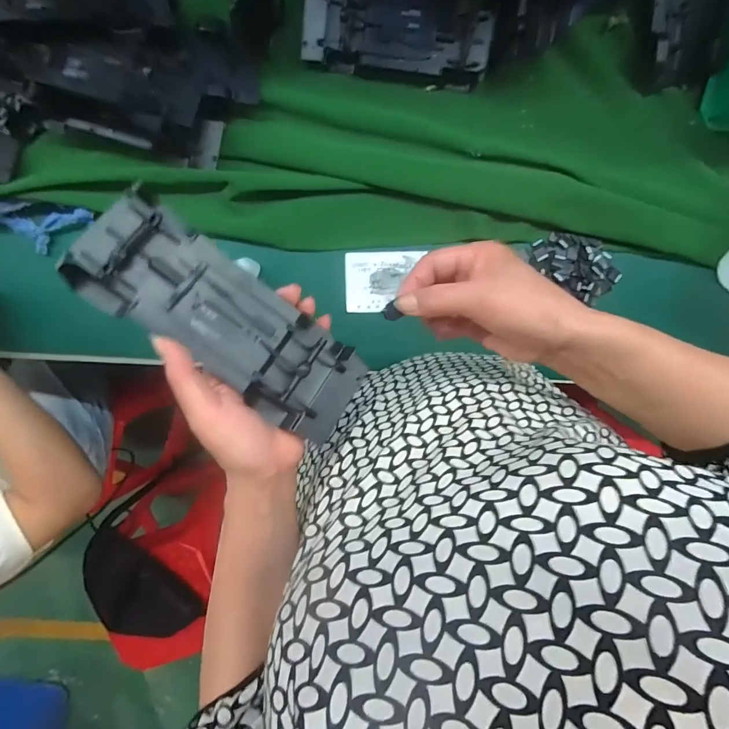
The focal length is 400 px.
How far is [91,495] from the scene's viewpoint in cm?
49.8

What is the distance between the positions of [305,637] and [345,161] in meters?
0.460

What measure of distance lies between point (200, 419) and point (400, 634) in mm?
163

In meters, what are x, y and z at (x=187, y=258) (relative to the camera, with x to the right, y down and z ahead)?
(-0.113, -0.068, 0.255)

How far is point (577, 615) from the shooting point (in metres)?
0.154

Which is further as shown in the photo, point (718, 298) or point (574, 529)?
point (718, 298)

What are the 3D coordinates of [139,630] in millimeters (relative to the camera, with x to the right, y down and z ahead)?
(-460, 544, 820)

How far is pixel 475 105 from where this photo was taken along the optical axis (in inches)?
17.32

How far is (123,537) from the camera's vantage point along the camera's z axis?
32.03 inches

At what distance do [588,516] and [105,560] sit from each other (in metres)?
0.952

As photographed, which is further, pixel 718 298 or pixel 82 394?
pixel 82 394

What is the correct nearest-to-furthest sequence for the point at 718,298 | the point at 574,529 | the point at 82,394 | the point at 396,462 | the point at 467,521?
the point at 574,529, the point at 467,521, the point at 396,462, the point at 718,298, the point at 82,394

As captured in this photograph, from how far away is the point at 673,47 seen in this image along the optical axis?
1.380 ft

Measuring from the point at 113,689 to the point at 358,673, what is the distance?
1955 millimetres

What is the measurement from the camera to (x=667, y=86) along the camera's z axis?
0.434m

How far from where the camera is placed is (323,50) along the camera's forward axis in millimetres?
424

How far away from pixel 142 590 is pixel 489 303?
925 millimetres

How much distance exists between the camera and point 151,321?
246mm

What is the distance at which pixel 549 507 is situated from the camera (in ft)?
0.592

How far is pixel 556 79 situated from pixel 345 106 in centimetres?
23.4

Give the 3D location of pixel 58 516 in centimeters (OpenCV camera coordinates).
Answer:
(-35.5, 17.7, 46.4)

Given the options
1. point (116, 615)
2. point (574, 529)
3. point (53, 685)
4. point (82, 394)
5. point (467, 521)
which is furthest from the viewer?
point (53, 685)

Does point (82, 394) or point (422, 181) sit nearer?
point (422, 181)
